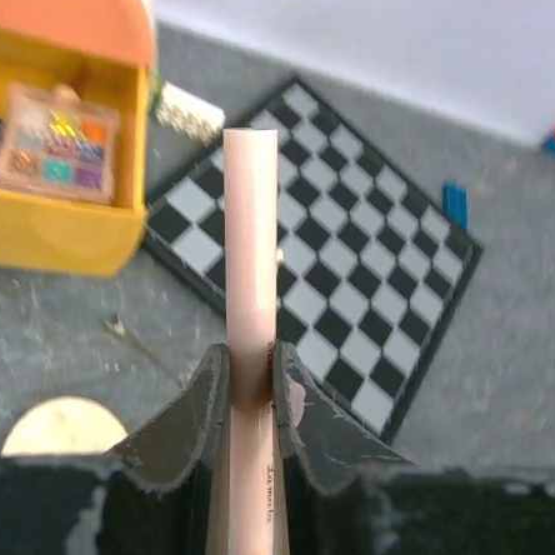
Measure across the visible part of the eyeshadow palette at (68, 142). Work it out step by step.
Real size ~ 6.9 cm
Endpoints: (0, 131), (113, 150)
Apparent size = sqrt((113 - 0)**2 + (150 - 131)**2) = 115 px
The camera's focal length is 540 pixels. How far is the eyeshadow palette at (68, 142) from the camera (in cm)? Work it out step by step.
Distance from the camera = focal length * real size / apparent size = 540 * 6.9 / 115 = 32.4 cm
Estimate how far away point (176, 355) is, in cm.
45.6
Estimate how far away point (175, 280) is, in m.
0.48
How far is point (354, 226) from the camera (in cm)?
57.5
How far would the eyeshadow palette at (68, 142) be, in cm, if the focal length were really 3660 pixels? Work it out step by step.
Distance from the camera = focal length * real size / apparent size = 3660 * 6.9 / 115 = 219.6 cm
